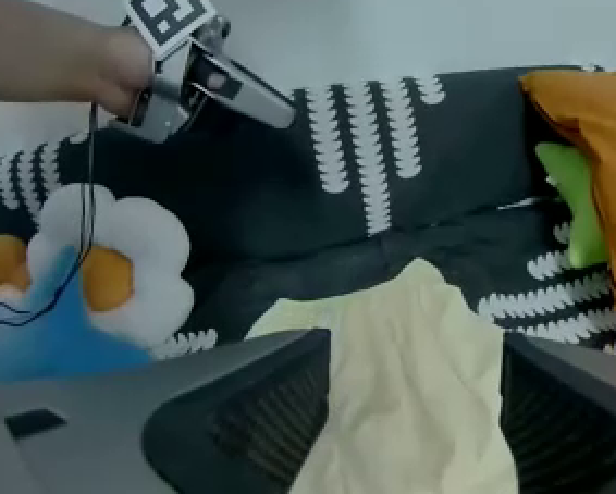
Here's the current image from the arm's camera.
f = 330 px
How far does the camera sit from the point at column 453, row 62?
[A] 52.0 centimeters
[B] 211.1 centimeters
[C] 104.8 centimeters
A
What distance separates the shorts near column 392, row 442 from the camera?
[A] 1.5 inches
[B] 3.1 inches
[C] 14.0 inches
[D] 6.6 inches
C
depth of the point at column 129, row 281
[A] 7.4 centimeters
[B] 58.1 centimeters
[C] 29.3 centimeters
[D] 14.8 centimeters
B
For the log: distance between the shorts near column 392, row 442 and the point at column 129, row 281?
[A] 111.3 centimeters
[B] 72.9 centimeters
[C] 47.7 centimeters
C
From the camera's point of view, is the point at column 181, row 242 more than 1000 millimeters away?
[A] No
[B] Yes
A
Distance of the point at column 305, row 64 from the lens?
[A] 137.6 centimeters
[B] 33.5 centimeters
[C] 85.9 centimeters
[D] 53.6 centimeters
D
